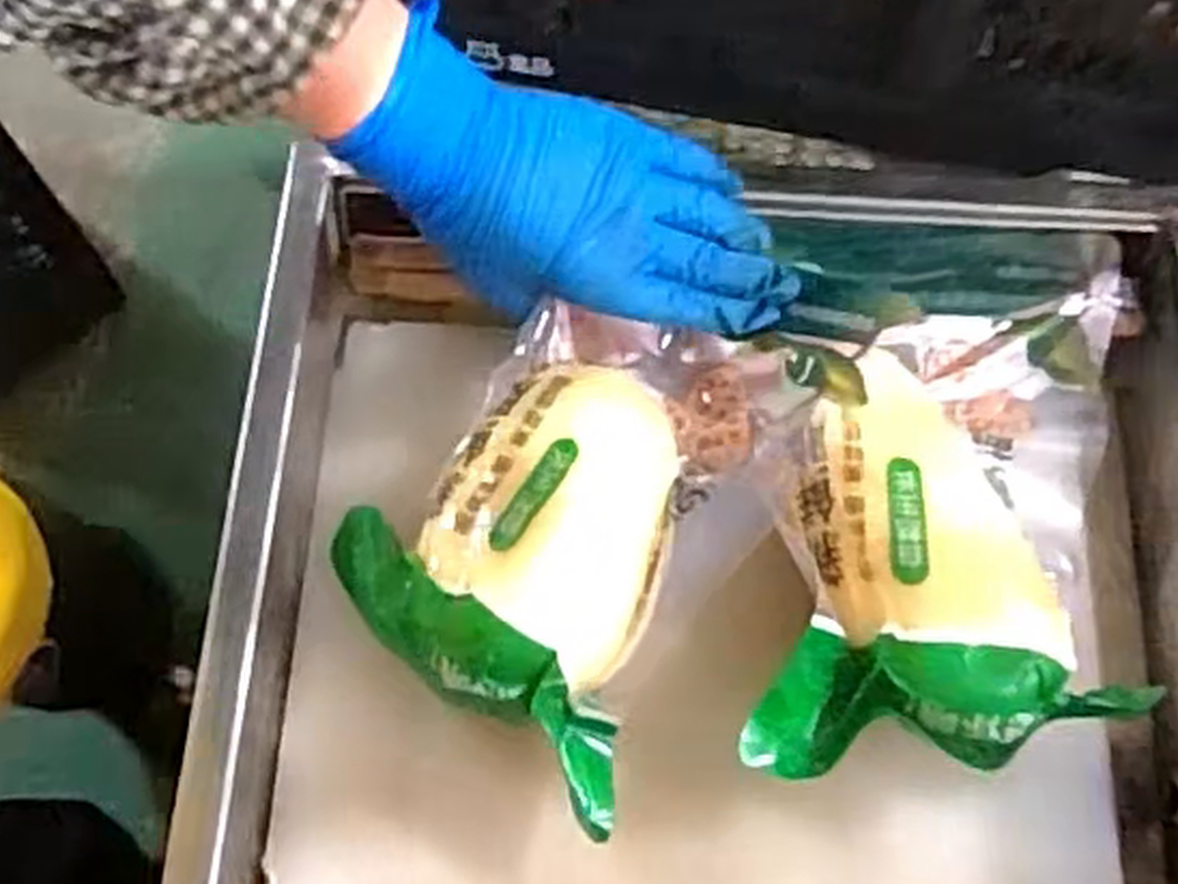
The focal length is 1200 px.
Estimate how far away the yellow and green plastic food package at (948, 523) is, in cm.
49.5
